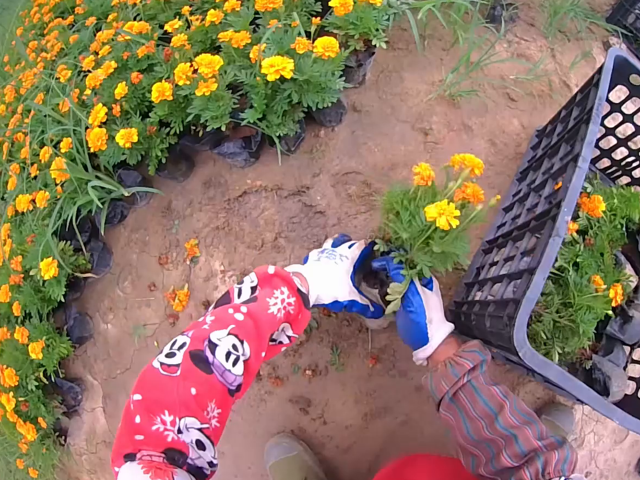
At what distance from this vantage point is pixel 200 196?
0.595 metres

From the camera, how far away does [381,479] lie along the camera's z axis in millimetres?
342

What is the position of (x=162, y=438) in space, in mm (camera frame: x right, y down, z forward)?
(-127, 142, 199)

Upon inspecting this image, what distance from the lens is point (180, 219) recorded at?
0.597m

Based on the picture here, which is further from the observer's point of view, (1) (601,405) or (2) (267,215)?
(2) (267,215)

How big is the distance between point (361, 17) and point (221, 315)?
440 millimetres

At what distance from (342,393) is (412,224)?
0.999 ft

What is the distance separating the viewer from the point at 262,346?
323mm

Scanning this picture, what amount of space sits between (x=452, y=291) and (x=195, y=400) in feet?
1.314

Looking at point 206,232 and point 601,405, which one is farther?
point 206,232

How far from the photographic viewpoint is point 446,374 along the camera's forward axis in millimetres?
320

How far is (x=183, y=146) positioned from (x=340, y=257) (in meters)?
0.370

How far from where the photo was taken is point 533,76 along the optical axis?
532 mm

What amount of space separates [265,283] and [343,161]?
29.1cm

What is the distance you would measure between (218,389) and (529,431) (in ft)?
1.041

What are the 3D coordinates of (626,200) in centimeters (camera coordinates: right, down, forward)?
(49.4, -8.4, 37.6)

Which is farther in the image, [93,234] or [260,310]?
[93,234]

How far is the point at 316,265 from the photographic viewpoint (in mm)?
395

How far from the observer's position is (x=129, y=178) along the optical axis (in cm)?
58.5

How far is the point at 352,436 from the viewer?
0.482m

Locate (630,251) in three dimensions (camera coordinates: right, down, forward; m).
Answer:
(0.526, 0.003, 0.389)
